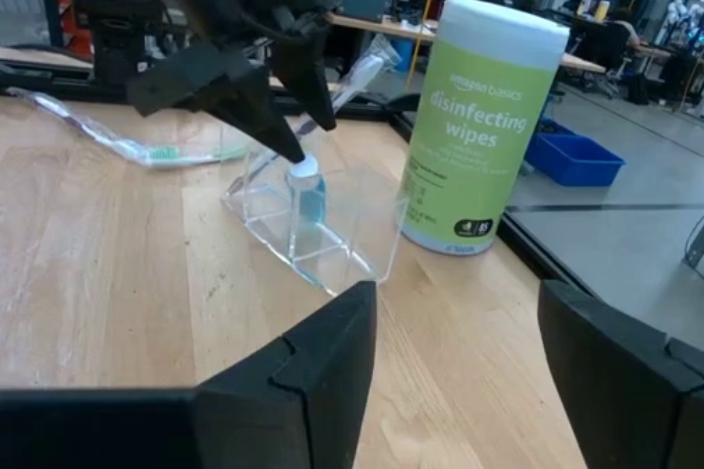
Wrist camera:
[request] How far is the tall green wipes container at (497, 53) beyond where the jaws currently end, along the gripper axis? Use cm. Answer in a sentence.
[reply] Counting only the direction the gripper points, the tall green wipes container at (497, 53) is ahead of the jaw tips by 26 cm.
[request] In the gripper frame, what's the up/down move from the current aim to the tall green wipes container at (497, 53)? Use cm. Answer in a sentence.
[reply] Seen from the wrist camera, the tall green wipes container at (497, 53) sits off the gripper axis vertically, at 5 cm up.
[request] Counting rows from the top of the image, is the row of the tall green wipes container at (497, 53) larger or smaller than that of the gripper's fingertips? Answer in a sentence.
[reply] The row number is smaller for the tall green wipes container at (497, 53).
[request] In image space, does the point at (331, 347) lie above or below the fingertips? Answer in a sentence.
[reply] In the picture, the point at (331, 347) is below the fingertips.
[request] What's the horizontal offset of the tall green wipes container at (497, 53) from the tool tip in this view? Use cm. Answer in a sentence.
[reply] Taken left-right from the claw, the tall green wipes container at (497, 53) is located 5 cm right.
